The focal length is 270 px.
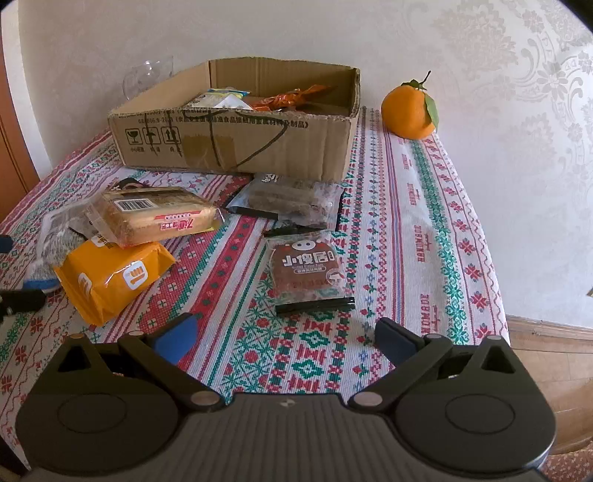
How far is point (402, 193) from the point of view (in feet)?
0.82

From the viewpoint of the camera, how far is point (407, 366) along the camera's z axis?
7.0 cm

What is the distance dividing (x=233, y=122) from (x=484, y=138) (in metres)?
0.45

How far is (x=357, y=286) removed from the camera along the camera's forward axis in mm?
176

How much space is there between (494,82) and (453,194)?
28.3 cm

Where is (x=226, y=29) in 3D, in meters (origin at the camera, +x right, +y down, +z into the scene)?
(-0.105, -0.386, 0.350)

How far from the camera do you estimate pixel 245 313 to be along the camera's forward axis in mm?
160

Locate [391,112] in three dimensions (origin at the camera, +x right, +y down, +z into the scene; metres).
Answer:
(0.146, -0.199, 0.334)

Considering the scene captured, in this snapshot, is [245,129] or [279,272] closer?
[279,272]

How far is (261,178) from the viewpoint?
0.782 ft

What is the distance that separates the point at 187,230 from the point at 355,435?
0.17 meters

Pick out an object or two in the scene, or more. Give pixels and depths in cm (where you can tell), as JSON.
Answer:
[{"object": "woven red-and-green patterned cloth", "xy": [414, 230], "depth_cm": 21.3}, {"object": "clear-wrapped brown cake", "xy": [307, 274]}, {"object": "glossy orange pouch", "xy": [111, 281], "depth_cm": 13.6}, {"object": "open brown cardboard box", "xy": [237, 145], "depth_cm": 22.5}]

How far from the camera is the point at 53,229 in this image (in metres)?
0.20

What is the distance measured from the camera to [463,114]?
35.9 cm

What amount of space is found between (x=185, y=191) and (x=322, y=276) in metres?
0.13

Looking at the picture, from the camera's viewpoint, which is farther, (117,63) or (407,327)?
(117,63)

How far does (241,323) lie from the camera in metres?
0.15

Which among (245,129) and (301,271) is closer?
(301,271)
